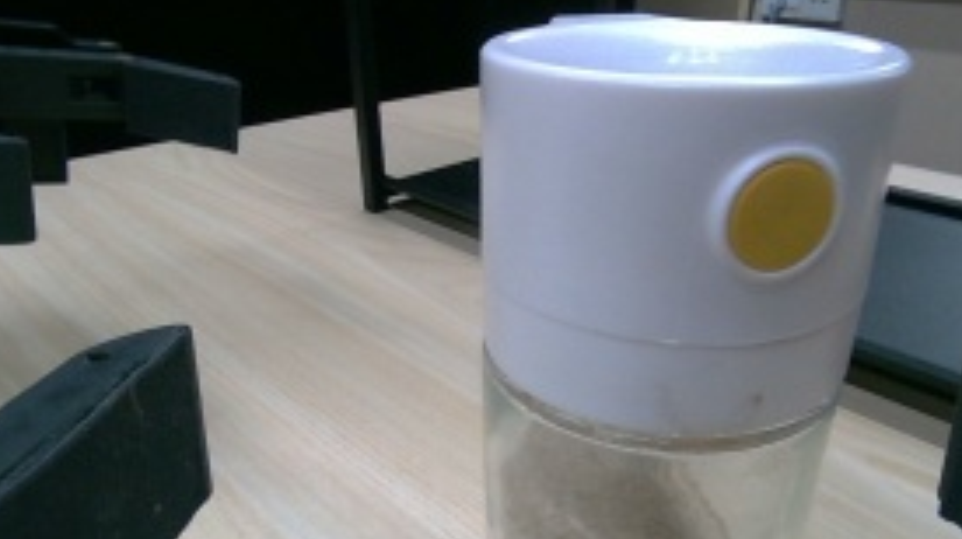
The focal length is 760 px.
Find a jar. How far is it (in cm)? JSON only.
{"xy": [669, 386], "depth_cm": 10.7}
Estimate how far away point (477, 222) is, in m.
0.40
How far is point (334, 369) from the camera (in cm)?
28.8
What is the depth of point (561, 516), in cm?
12.7
